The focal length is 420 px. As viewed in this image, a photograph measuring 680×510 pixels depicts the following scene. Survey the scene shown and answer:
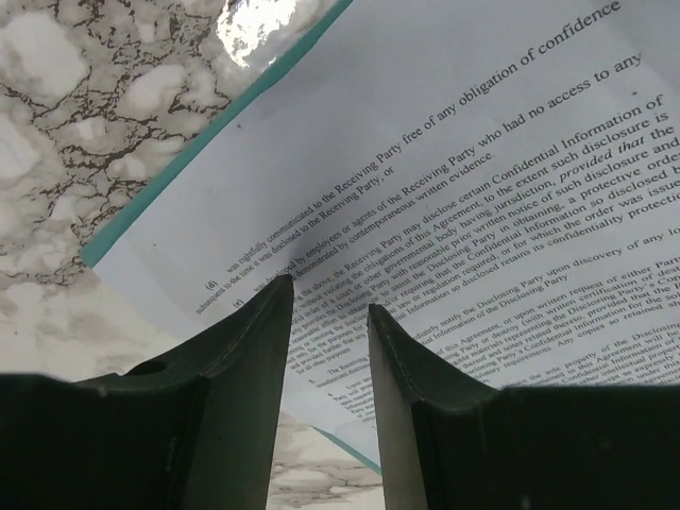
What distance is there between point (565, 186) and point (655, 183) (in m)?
0.024

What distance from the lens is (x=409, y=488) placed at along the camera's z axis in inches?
2.66

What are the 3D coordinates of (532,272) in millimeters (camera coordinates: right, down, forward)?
(65, 4, 142)

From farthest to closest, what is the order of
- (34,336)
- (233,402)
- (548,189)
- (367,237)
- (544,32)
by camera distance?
1. (34,336)
2. (367,237)
3. (548,189)
4. (544,32)
5. (233,402)

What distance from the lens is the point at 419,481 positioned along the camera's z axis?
60 mm

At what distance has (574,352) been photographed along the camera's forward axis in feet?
0.537

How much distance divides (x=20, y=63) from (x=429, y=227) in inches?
5.23

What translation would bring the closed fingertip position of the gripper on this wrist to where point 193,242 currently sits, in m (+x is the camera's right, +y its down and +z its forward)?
(-0.049, -0.025, 0.006)

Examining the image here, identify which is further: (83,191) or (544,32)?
(83,191)

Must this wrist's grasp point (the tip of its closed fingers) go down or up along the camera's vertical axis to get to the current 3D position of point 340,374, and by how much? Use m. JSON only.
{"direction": "down", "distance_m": 0.034}

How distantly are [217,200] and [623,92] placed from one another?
122mm

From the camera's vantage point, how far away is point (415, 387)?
76 millimetres

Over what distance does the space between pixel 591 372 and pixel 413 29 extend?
5.86 inches

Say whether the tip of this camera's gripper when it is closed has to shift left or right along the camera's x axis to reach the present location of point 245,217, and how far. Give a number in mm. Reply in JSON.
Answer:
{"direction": "left", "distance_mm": 27}

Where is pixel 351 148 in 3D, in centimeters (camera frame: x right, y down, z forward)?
(0.2, -3.3, 12.3)

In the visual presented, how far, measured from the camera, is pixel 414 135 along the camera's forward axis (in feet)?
0.388

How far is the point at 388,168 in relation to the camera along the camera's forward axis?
12.5cm

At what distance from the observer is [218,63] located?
11.4 cm

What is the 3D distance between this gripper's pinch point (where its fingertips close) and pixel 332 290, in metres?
0.013

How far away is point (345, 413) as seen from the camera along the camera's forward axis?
0.213 metres

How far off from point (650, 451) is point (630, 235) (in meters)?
0.119

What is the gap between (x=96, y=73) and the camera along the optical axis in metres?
0.120

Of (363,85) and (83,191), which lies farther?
(83,191)

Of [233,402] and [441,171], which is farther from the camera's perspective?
[441,171]

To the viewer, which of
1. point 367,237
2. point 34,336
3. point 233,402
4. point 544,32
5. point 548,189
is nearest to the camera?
point 233,402

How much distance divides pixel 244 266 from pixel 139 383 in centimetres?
9.5

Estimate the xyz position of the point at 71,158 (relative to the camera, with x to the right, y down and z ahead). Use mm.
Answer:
(-92, -34, 140)
